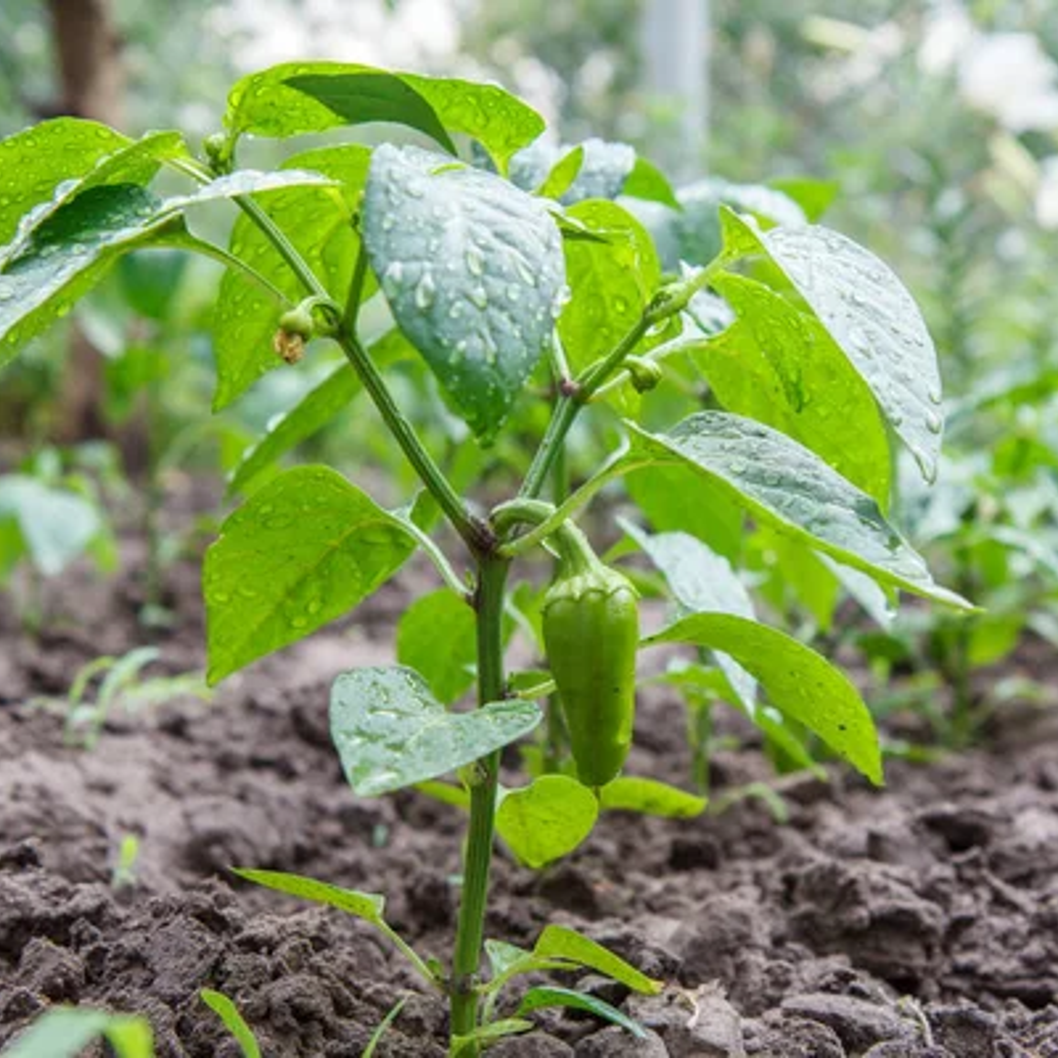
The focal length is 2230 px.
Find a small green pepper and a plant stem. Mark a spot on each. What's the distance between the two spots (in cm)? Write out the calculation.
Small green pepper: pixel (591, 657), depth ≈ 74.6 cm
Plant stem: pixel (482, 810), depth ≈ 80.6 cm
Offset across the image ≈ 7.0 cm
Depth offset = 80.6 − 74.6 = 6.0 cm
Straight-line distance = √(offset across the image² + depth offset²) = √(7.0² + 6.0²) = 9.2 cm
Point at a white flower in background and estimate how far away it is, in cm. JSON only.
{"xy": [1014, 83], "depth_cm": 219.2}
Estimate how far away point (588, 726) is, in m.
0.758
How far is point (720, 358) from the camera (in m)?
0.848
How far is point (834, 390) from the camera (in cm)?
81.0
